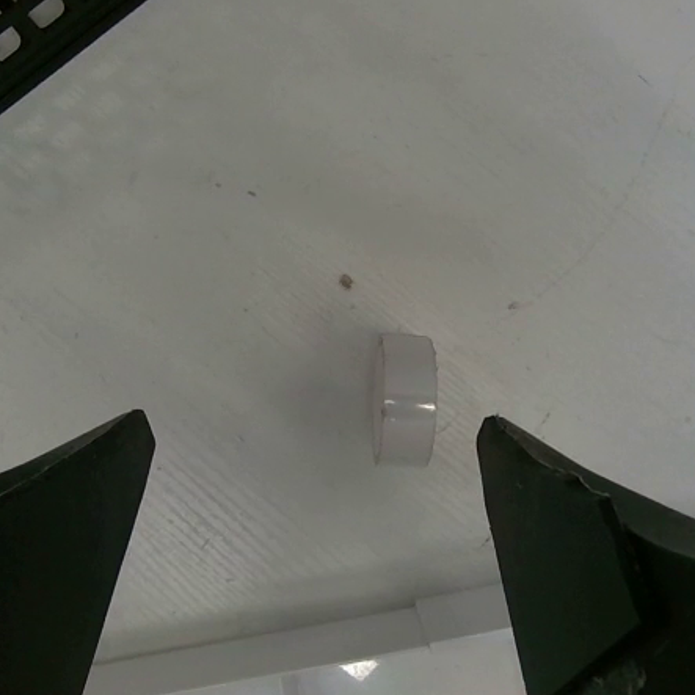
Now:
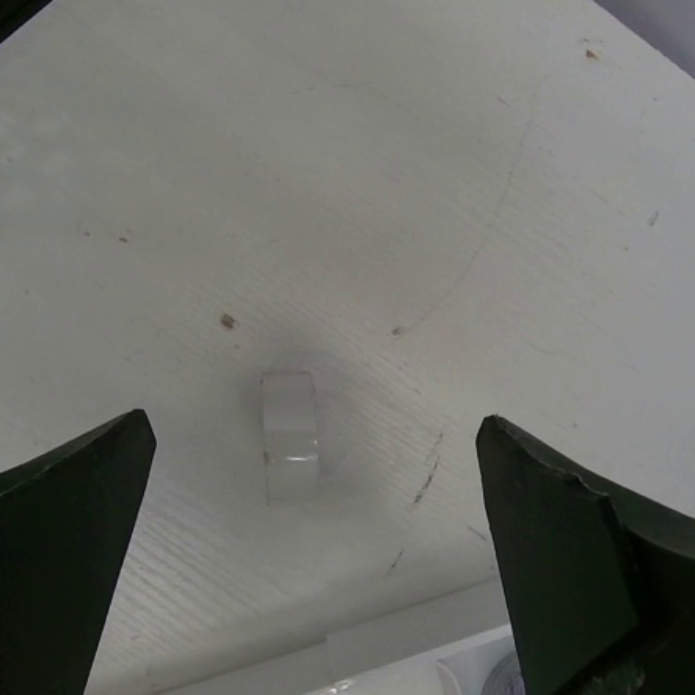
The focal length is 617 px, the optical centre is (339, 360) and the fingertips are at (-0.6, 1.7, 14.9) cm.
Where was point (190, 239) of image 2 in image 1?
[316, 197]
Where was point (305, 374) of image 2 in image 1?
[423, 337]
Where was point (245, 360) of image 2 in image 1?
[360, 320]
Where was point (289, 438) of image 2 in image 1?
[406, 399]
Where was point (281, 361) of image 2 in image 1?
[396, 325]
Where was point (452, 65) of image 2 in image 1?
[595, 39]
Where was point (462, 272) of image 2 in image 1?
[584, 251]
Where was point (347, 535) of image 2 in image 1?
[444, 505]
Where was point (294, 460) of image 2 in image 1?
[409, 421]
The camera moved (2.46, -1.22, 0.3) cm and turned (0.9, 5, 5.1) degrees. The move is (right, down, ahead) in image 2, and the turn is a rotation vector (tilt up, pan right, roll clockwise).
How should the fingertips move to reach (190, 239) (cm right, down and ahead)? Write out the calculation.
Match in image 1: (316, 197)
Lens distortion: small
With the camera's turn undone = (316, 197) rotated by (-0.9, -5, -5.1) degrees = (248, 211)
Disparity in x = 248 − 190 = 58 px
Pixels from centre = 248 − 339 = -91 px
Depth = (focal length × move right − pixels from centre × move ahead) ÷ disparity = (617 × 2.46 − (-91) × 0.3) ÷ 58 = (1517.82 − (-27.3)) ÷ 58 = 1545.12 ÷ 58 = 26.6 cm
Right of the camera = (x − centre x) × depth ÷ focal length = (190 − 339) × 26.6 ÷ 617 = -6.4 cm
Down from the camera = (y − centre y) × depth ÷ focal length = (239 − 360) × 26.6 ÷ 617 = -5.2 cm
Offset = (right, down, depth) − fingertips = (-6.4, -5.2, 26.6) − (-0.6, 1.7, 14.9) = (-5.8, -6.9, 11.7) cm
Is that point where the fingertips would close? no
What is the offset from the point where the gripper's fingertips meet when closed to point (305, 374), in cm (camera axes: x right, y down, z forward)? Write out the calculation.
Match in image 1: (423, 337)
Lens distortion: small
With the camera's turn undone = (423, 337) rotated by (-0.9, -5, -5.1) degrees = (367, 342)
Disparity in x = 367 − 305 = 62 px
Pixels from centre = 367 − 339 = 28 px
Depth = (focal length × move right − pixels from centre × move ahead) ÷ disparity = (617 × 2.46 − 28 × 0.3) ÷ 62 = (1517.82 − 8.4) ÷ 62 = 1509.42 ÷ 62 = 24.3 cm
Right of the camera = (x − centre x) × depth ÷ focal length = (305 − 339) × 24.3 ÷ 617 = -1.3 cm
Down from the camera = (y − centre y) × depth ÷ focal length = (374 − 360) × 24.3 ÷ 617 = 0.6 cm
Offset = (right, down, depth) − fingertips = (-1.3, 0.6, 24.3) − (-0.6, 1.7, 14.9) = (-0.7, -1.1, 9.4) cm
Is that point where the fingertips would close? no
